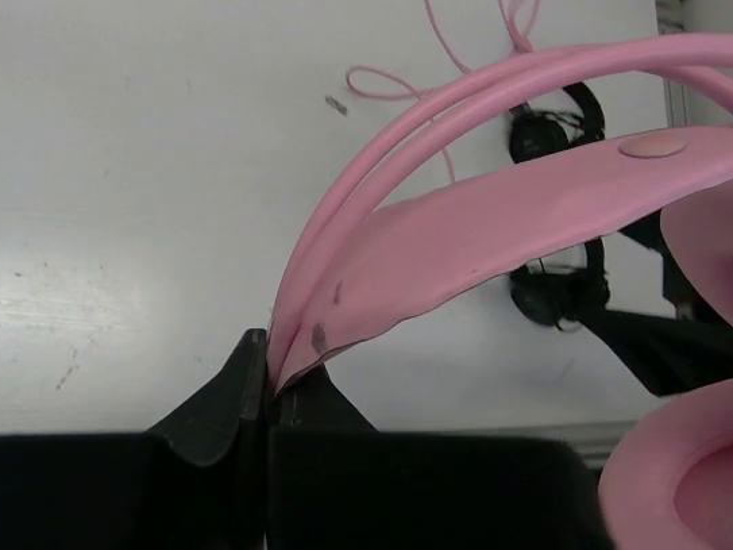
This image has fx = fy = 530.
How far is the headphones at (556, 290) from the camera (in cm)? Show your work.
Actual size: about 11.5 cm
Opposite edges: (517, 306), (603, 273)
Apparent size = sqrt((603 - 517)^2 + (306 - 273)^2) = 92 px
Distance from the camera = focal length * actual size / apparent size = 530 * 11.5 / 92 = 66.2 cm
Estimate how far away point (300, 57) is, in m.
0.627
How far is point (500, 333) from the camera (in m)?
0.667
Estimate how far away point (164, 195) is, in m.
0.556
